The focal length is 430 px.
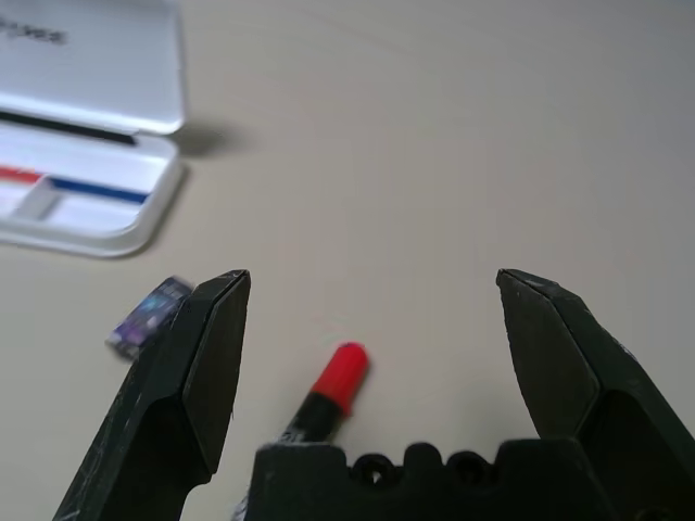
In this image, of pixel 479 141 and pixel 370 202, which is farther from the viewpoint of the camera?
pixel 479 141

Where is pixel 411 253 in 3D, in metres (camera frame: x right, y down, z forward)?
(0.042, -0.004, 0.258)

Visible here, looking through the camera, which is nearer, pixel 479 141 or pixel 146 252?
pixel 146 252

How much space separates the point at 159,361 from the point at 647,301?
0.943ft

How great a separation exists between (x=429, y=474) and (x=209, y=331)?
5.1 cm

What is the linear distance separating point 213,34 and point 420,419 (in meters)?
0.385

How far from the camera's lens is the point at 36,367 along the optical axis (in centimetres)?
18.5

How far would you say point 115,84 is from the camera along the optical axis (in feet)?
0.850

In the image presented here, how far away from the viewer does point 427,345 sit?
0.218m

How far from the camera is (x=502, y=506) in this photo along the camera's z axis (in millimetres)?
53

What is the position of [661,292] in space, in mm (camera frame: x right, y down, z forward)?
(203, 20, 267)

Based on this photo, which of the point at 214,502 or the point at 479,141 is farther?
the point at 479,141

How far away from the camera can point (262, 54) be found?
1.271 feet

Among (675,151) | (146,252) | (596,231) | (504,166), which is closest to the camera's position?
(146,252)

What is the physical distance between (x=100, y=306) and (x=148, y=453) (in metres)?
0.164

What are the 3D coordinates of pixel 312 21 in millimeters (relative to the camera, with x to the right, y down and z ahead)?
(-30, -254, 452)

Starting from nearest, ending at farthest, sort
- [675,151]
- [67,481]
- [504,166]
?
[67,481] < [504,166] < [675,151]

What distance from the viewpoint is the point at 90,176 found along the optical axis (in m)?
0.260

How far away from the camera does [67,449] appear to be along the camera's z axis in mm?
166

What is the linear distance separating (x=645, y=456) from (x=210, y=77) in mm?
369

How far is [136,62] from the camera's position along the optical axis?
249mm

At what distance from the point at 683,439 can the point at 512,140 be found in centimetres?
33.1

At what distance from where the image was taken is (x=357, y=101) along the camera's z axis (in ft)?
1.178
